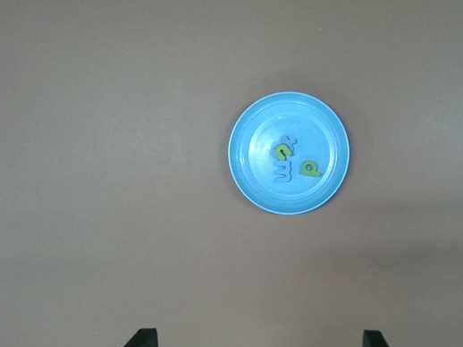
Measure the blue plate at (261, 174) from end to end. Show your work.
Real size ~ 19.8 cm
Edge pixels: (289, 92), (289, 214)
Size in pixels = 214 - 92 = 122 px
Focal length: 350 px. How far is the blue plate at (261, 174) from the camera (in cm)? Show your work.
Depth = focal length * real size / size in pixels = 350 * 19.8 / 122 = 56.8 cm
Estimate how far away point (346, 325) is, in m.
0.635
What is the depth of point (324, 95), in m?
0.575
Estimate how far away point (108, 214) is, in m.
0.614
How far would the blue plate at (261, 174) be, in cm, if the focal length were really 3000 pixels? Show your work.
Depth = focal length * real size / size in pixels = 3000 * 19.8 / 122 = 486.9 cm
